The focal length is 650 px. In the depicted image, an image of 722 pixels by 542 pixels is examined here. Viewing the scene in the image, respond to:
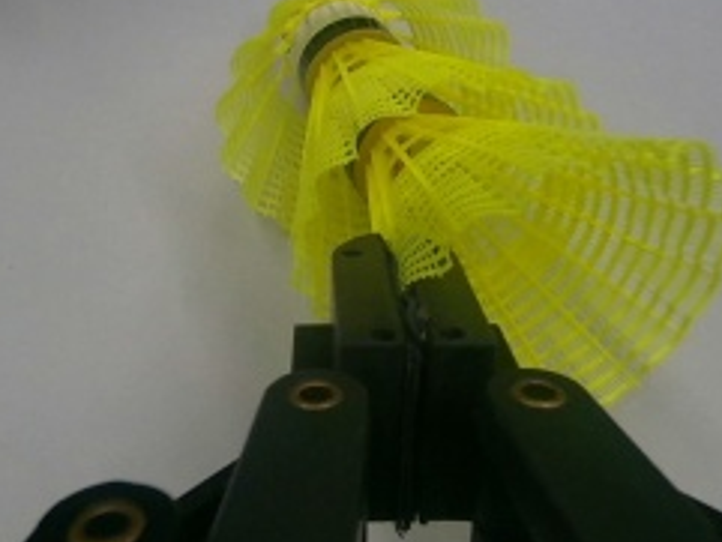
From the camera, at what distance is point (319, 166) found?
0.389 ft

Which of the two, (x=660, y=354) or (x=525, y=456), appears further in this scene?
(x=660, y=354)

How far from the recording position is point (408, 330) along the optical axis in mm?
82

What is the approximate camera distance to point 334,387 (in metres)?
0.073

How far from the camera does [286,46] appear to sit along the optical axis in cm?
15.1

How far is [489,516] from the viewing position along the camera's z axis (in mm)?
73

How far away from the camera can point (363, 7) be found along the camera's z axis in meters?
0.151

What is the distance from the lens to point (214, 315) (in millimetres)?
143

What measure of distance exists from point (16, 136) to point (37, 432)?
0.273 feet

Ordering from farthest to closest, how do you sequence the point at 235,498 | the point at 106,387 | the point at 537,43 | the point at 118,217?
the point at 537,43 → the point at 118,217 → the point at 106,387 → the point at 235,498

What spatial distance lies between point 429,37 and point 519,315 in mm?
70

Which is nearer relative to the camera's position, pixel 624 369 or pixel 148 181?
pixel 624 369

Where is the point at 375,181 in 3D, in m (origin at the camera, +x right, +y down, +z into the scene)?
(0.003, -0.016, 0.112)

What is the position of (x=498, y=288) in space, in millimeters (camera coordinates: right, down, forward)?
(29, 4, 138)

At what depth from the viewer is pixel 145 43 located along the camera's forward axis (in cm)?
19.2

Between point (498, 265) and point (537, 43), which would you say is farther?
point (537, 43)

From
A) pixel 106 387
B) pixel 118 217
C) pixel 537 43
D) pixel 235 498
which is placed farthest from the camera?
pixel 537 43

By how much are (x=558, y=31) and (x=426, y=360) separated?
18.0 cm

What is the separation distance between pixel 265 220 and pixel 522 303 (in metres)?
0.065

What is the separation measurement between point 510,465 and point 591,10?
0.210 m

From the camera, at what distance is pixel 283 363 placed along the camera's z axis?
0.455 ft

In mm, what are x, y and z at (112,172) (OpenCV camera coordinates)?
(-63, -25, 163)
